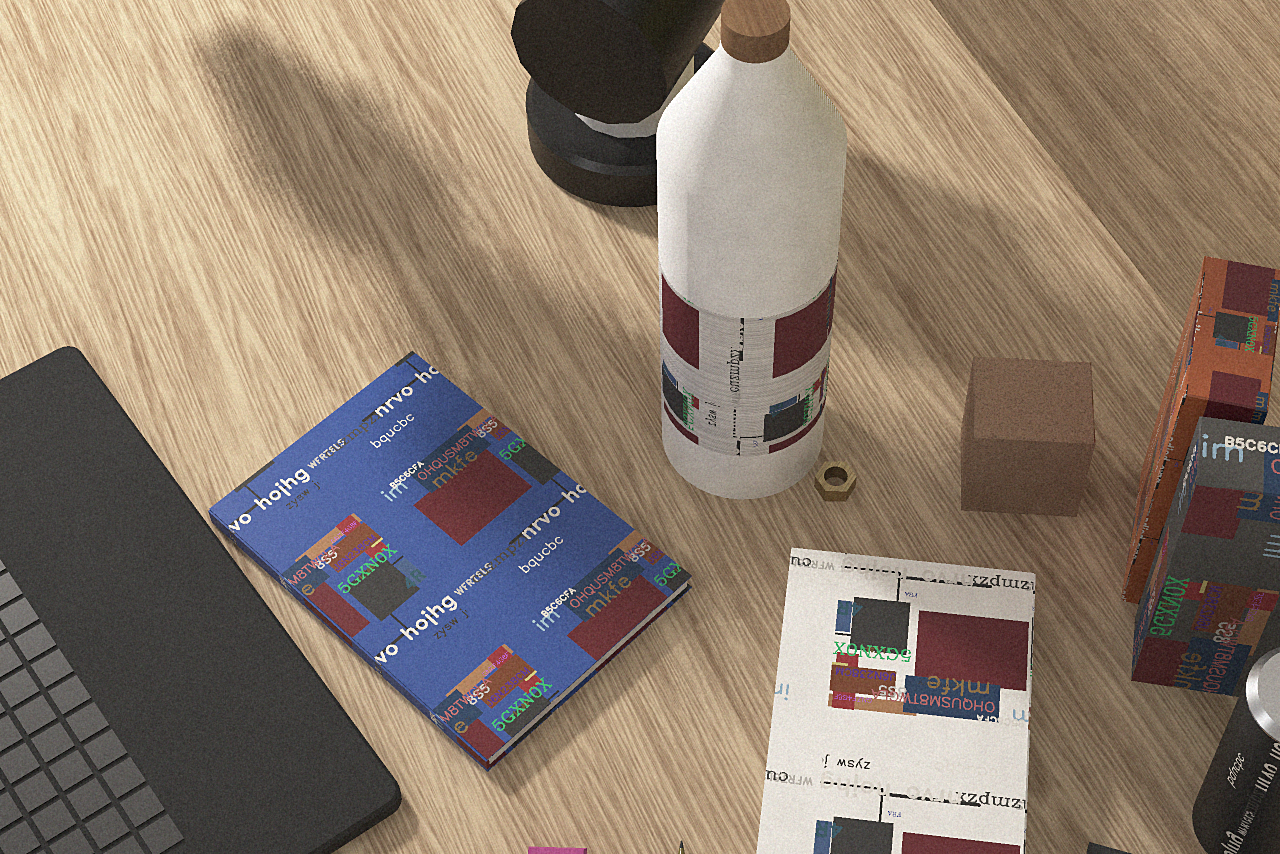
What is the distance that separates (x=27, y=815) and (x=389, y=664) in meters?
0.188

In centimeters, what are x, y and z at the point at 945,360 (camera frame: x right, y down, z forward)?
(17.1, -3.7, 121.6)

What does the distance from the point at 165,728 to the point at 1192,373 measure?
523mm

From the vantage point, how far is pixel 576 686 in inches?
43.25

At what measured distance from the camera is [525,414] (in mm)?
1200

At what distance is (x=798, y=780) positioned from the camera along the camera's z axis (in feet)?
3.389

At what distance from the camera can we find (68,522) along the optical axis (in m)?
1.150

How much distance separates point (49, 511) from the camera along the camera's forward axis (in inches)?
45.43

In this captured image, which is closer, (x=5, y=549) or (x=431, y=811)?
(x=431, y=811)

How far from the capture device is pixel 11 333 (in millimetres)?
1241

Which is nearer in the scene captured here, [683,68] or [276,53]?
[683,68]

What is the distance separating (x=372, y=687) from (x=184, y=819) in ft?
0.377

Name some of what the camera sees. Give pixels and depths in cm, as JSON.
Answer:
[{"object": "bottle", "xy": [748, 259], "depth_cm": 100.4}, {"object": "nut", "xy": [837, 472], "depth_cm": 116.8}]

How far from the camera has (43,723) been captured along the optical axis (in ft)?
3.539

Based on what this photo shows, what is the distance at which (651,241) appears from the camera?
127.2 cm

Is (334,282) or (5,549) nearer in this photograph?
(5,549)

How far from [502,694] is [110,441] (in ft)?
0.885

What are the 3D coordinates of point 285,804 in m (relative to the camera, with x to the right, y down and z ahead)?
(-0.171, 0.182, 1.051)
